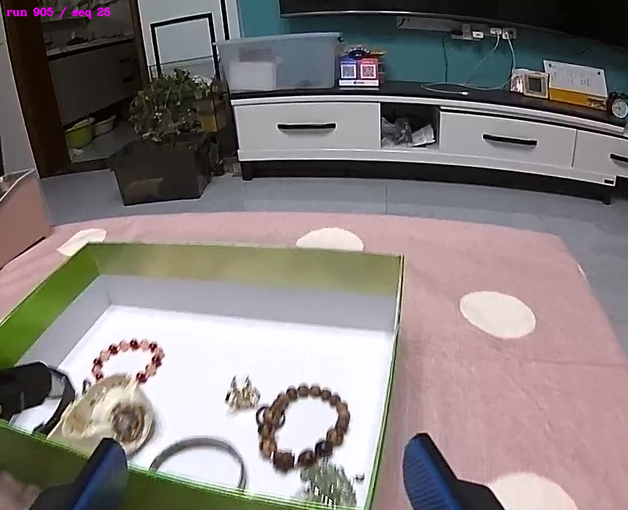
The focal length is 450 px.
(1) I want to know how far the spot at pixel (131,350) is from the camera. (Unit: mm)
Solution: About 352 millimetres
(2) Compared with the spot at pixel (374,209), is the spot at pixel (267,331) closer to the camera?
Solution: Yes
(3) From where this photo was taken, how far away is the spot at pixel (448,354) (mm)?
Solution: About 337 millimetres
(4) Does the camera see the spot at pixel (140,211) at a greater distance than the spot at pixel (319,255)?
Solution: Yes
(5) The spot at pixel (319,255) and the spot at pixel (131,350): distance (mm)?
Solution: About 176 millimetres
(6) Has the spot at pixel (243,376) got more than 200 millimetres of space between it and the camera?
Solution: Yes
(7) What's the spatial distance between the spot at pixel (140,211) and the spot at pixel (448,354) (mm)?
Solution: About 1671 millimetres
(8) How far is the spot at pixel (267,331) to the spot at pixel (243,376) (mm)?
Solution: About 53 millimetres
